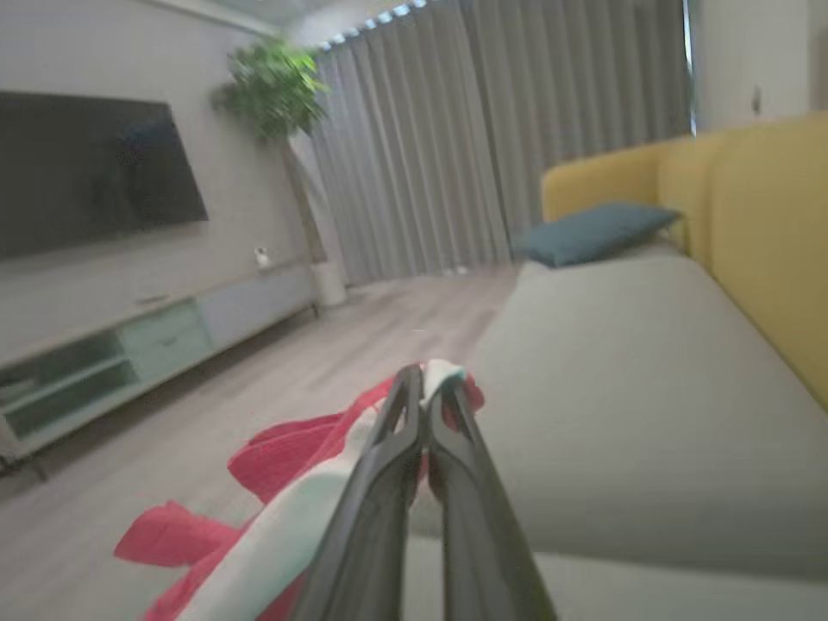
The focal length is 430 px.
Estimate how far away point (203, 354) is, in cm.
232.0
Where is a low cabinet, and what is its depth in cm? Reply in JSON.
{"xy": [127, 361], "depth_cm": 197.5}
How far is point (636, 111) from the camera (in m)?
2.95
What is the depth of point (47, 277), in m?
1.96
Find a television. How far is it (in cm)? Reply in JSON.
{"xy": [54, 168], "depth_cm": 196.5}
